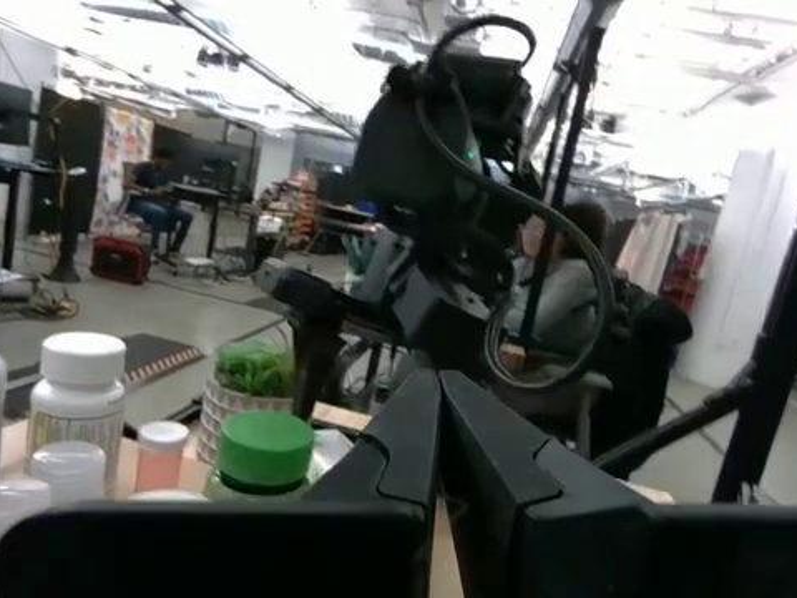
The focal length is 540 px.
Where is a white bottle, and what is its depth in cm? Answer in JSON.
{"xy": [78, 392], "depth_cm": 30.5}
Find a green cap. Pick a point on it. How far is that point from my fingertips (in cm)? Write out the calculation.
Where the fingertips would meet: pixel (446, 397), depth ≈ 11.0 cm
Green cap: pixel (266, 439), depth ≈ 24.3 cm
Forward = object depth - fingertip depth = 24.3 - 11.0 = 13.3 cm
Right of the fingertips ≈ -6.9 cm
Down from the fingertips ≈ 4.3 cm
Straight-line distance = sqrt(forward^2 + right^2 + down^2) = sqrt(13.3^2 + (-6.9)^2 + 4.3^2) = 15.6 cm
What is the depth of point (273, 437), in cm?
24.6
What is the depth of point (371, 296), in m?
0.337
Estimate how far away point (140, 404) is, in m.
2.705
